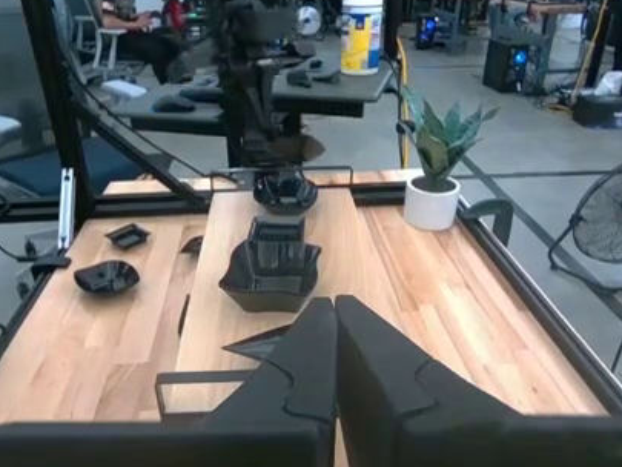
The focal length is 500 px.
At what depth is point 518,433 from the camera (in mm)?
40

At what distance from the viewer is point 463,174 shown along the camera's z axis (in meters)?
3.313

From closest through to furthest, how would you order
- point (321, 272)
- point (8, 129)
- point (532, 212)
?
point (321, 272), point (8, 129), point (532, 212)

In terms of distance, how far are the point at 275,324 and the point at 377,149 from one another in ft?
10.103

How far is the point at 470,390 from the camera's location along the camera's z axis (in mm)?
67

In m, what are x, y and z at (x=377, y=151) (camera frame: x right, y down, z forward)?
(0.442, -0.557, 3.394)

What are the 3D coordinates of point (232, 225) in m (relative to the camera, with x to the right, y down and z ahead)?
(-0.099, -0.011, 0.624)

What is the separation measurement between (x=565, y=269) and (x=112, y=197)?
2074 millimetres

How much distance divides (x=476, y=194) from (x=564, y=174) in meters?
0.725

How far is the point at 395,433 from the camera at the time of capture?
64mm

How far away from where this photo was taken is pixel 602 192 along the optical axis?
6.942 feet

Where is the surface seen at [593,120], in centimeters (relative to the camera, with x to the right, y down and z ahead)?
(229.1, -91.8, 412.2)

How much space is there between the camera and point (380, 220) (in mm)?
959

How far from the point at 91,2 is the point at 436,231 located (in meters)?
4.689

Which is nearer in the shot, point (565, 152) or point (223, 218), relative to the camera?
point (223, 218)

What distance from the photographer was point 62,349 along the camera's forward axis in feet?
2.078

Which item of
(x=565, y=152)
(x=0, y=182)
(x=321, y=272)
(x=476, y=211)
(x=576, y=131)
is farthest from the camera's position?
(x=576, y=131)

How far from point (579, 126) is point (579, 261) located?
222.3cm

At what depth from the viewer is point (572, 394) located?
0.585 meters

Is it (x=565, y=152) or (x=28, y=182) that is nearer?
(x=28, y=182)

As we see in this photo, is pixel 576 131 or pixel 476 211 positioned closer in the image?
pixel 476 211

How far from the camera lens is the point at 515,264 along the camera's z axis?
79.5 cm
